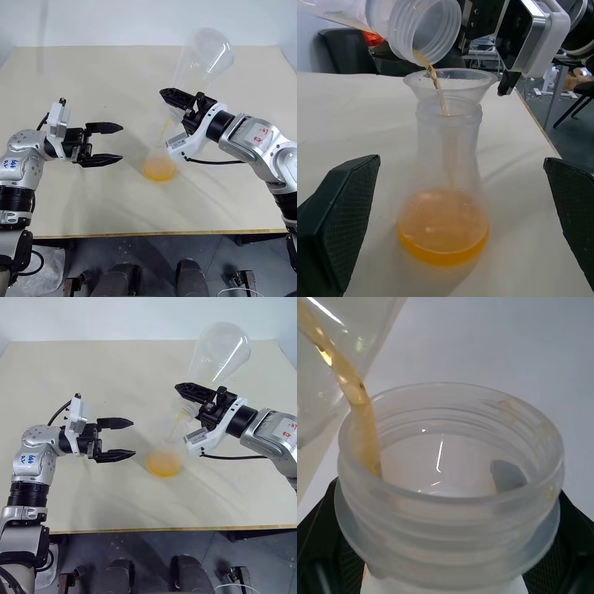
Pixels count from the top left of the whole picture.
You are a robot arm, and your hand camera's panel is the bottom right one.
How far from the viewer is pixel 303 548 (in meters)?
0.059

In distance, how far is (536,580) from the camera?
0.075 m

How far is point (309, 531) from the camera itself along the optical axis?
61 mm

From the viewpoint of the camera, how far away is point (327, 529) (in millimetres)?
62

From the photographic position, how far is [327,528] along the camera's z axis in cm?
6.2
